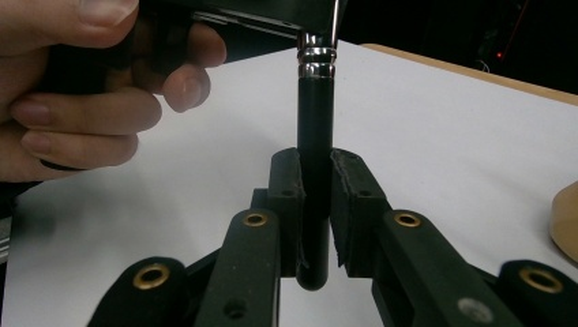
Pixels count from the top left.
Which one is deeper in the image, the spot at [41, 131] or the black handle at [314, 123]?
The spot at [41, 131].
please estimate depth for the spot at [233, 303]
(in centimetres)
Approximately 4.8cm.
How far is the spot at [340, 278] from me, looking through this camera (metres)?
Approximately 0.160m.
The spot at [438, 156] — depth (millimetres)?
Approximately 249mm.
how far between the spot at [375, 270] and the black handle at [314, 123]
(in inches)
Approximately 1.6in.
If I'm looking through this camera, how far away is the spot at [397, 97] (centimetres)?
Approximately 34.7cm.
